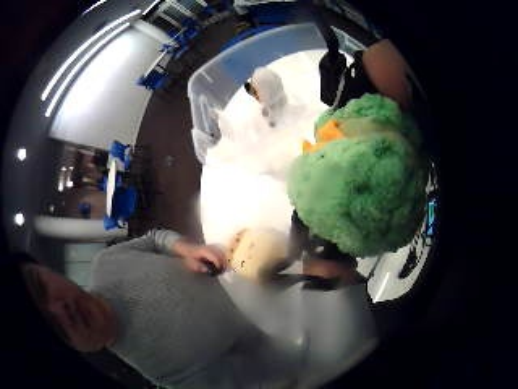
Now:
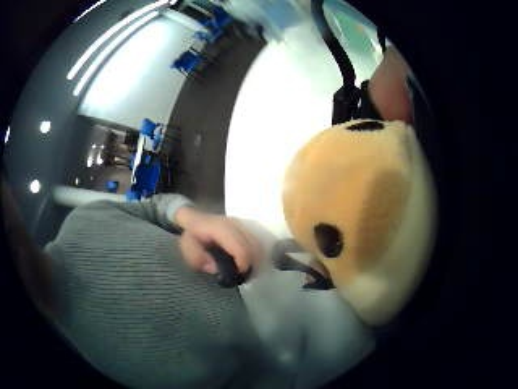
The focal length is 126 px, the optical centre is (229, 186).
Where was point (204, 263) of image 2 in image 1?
[197, 272]
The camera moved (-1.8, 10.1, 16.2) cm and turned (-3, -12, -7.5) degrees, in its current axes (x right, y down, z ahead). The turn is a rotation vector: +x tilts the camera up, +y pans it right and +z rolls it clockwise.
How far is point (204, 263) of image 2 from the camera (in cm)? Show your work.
In image 1: (197, 272)
Lens distortion: too large to triangulate
Depth ≈ 17.0 cm
